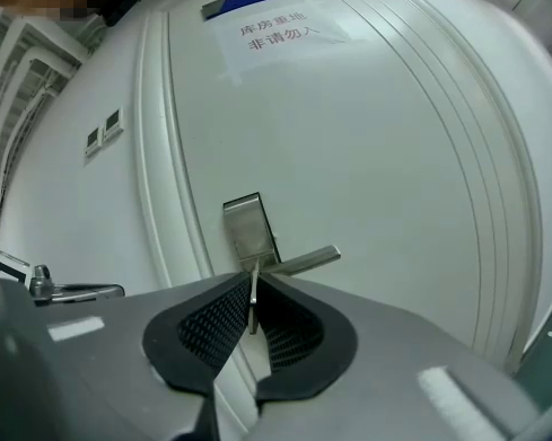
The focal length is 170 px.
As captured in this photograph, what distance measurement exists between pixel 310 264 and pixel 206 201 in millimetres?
214

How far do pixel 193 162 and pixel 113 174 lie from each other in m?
0.257

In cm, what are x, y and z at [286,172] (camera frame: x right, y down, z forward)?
(1.9, -8.5, 29.1)

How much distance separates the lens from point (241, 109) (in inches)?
11.40

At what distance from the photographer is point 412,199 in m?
0.278

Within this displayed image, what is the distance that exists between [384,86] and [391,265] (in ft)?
1.179

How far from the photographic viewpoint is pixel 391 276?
288mm

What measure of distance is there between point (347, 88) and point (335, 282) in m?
0.372

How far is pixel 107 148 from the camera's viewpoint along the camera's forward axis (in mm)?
317

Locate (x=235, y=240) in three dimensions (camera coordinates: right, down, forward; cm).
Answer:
(-7.1, 3.7, 29.6)

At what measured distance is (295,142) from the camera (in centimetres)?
28.7

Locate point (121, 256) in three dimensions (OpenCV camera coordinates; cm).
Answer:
(-37.3, 10.2, 32.4)

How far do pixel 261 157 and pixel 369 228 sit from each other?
231 mm

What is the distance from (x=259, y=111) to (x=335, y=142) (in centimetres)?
15.8

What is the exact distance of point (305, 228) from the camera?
29.4 cm

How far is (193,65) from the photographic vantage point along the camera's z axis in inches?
11.39

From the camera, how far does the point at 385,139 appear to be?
274 mm

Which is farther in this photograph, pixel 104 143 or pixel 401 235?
pixel 104 143

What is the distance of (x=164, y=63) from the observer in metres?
0.294
